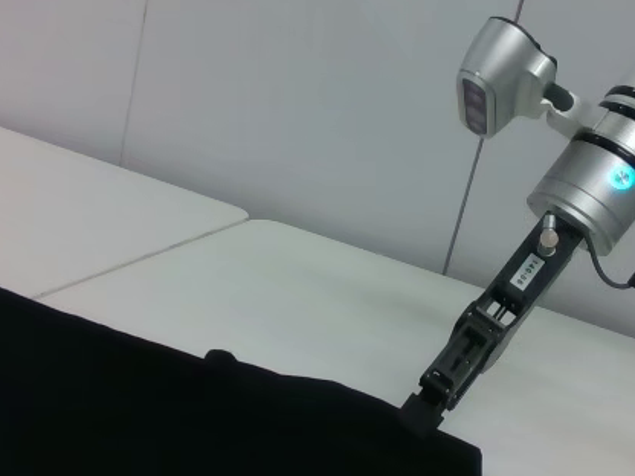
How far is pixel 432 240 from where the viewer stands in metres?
0.85

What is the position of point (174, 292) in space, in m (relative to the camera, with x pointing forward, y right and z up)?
(0.663, -0.102, -0.039)

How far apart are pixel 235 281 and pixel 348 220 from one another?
19.1cm

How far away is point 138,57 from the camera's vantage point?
903 millimetres

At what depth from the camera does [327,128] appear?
856 millimetres

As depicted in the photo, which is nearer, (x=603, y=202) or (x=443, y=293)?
(x=603, y=202)

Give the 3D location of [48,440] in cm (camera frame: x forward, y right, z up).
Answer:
(44.6, -12.8, -9.7)

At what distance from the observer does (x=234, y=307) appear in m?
0.66

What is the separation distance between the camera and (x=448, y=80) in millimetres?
809

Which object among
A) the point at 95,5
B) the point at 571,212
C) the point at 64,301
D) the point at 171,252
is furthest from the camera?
the point at 95,5

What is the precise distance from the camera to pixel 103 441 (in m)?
0.46

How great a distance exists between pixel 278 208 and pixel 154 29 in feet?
0.68

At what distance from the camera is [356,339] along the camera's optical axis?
65.7cm

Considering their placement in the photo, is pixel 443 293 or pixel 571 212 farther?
pixel 443 293

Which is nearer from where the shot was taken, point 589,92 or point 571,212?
point 571,212

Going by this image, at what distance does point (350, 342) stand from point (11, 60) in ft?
1.70

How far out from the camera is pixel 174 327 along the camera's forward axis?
23.86 inches

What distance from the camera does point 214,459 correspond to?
458mm

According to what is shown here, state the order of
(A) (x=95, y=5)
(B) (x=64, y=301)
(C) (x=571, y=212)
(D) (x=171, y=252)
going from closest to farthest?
(C) (x=571, y=212) → (B) (x=64, y=301) → (D) (x=171, y=252) → (A) (x=95, y=5)

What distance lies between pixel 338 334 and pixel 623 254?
28.7cm

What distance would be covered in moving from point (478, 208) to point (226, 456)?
1.417 feet

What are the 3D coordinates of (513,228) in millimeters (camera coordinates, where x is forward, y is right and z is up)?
(820, 173, 9)

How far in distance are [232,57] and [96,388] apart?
1.465ft
